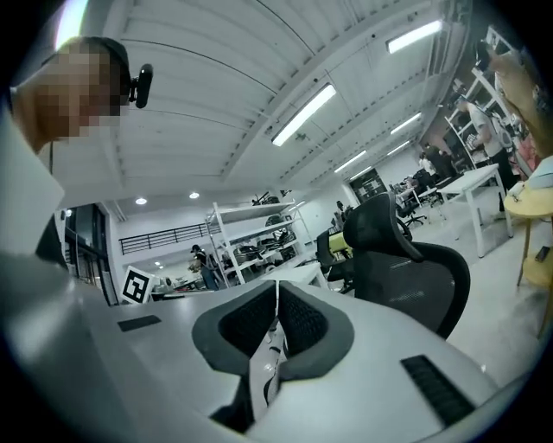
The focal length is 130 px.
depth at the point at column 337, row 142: 3.2 metres
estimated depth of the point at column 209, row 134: 1.7 metres
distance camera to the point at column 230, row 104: 1.4 metres
